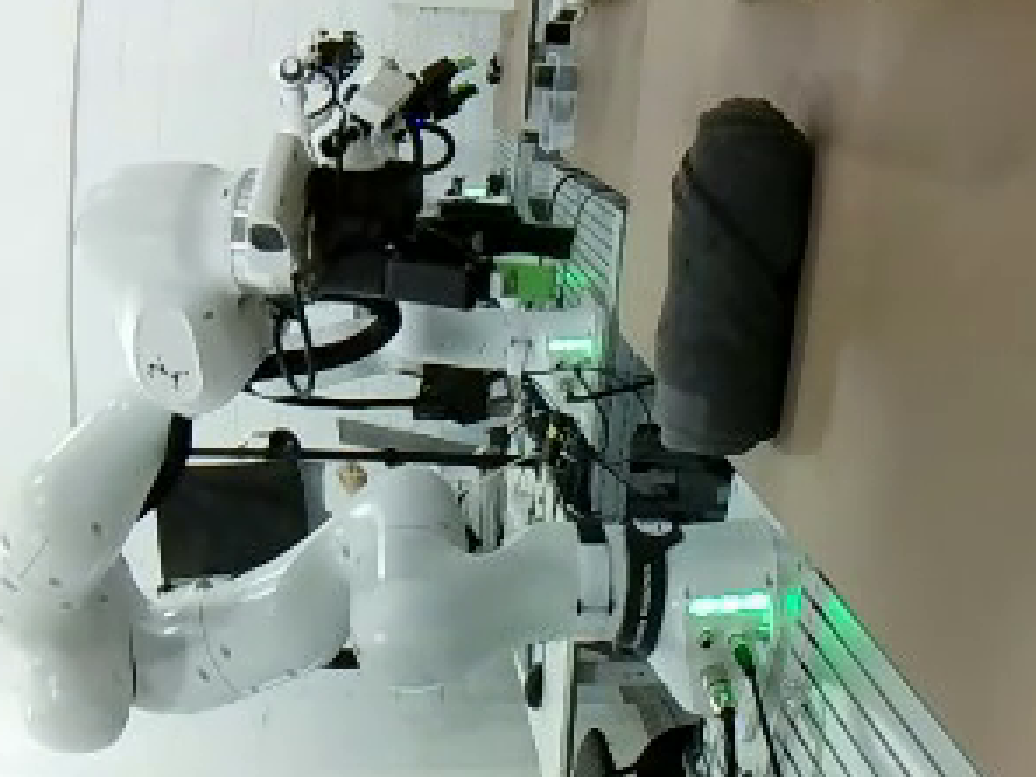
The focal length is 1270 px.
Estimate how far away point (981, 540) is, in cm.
51.4
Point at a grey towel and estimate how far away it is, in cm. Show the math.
Location: (736, 320)
Edges: (714, 455), (754, 100)
Size in the image = √((754 - 714)² + (455 - 100)²) = 357 px
Real size ≈ 21.4 cm
Distance from the camera = focal length · real size / size in the image = 1270 · 21.4 / 357 = 76.1 cm
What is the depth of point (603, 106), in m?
2.540
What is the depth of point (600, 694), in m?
2.483
